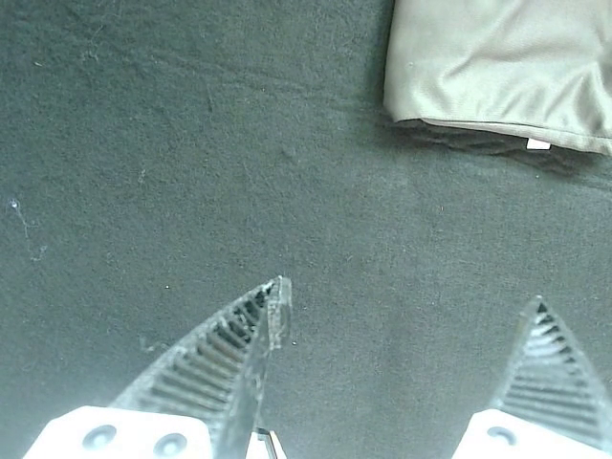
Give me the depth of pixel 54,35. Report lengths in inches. 9.7 in
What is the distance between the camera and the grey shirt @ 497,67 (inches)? 9.9 in
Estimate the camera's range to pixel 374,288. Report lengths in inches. 11.0 in
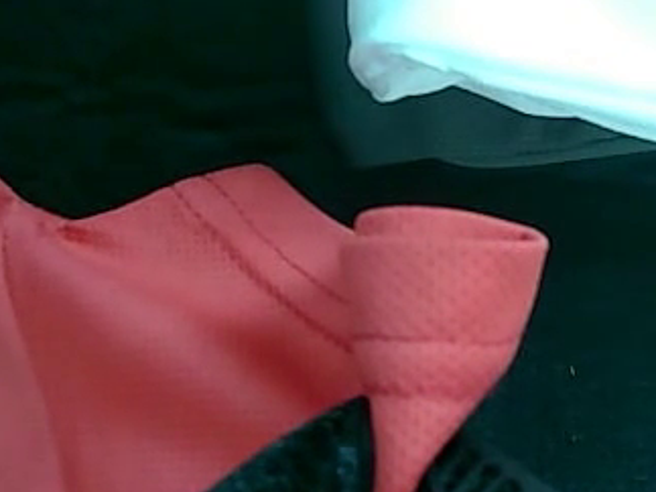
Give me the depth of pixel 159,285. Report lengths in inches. 6.7 in
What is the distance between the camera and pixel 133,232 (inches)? 7.1 in
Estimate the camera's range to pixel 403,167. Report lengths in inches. 7.6 in
